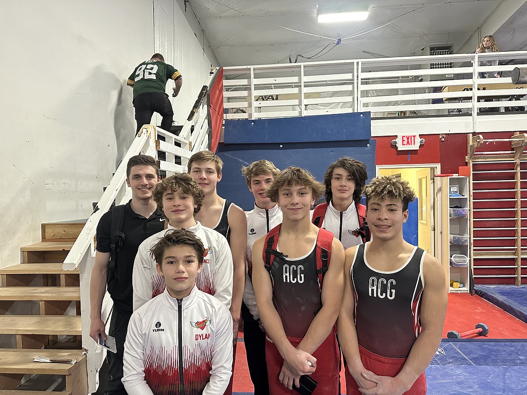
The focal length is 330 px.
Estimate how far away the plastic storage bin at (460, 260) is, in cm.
619.5
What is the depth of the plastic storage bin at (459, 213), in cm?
627.0
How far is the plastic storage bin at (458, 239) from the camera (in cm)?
623.0
